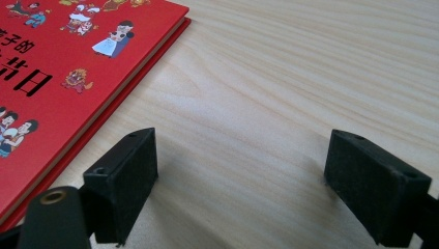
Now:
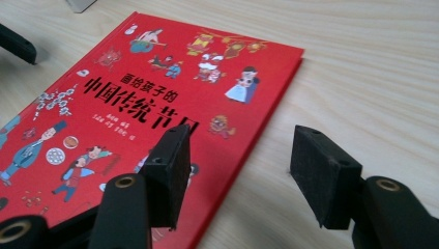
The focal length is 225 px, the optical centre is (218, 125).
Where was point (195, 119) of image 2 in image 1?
[48, 73]
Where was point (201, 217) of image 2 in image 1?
[26, 178]
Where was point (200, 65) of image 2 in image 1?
[71, 16]
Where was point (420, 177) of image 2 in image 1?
[274, 132]
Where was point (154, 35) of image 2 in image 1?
out of view
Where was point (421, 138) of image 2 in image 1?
[282, 97]
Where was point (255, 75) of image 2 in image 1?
[130, 29]
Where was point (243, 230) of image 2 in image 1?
hidden
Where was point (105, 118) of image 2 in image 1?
out of view
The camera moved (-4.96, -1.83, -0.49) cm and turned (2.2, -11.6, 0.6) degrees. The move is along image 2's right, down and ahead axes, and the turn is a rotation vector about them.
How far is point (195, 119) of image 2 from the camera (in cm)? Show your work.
In image 1: (48, 73)
Lens distortion: small
Without the rotation = (48, 73) rotated by (-2.2, 11.6, -0.6) degrees = (111, 89)
Parallax in x = 111 - 195 = -84 px
Pixels from centre = 111 - 218 = -107 px
Depth = (focal length * move right - pixels from centre * move ahead) / parallax = (225 * (-4.96) - (-107) * (-0.49)) / (-84) = (-1116 - 52.43) / (-84) = -1168.43 / (-84) = 13.9 cm
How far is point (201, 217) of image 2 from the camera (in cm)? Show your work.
In image 1: (26, 178)
Lens distortion: small
Without the rotation = (26, 178) rotated by (-2.2, 11.6, -0.6) degrees = (93, 181)
Parallax in x = 93 - 201 = -108 px
Pixels from centre = 93 - 218 = -125 px
Depth = (focal length * move right - pixels from centre * move ahead) / parallax = (225 * (-4.96) - (-125) * (-0.49)) / (-108) = (-1116 - 61.25) / (-108) = -1177.25 / (-108) = 10.9 cm
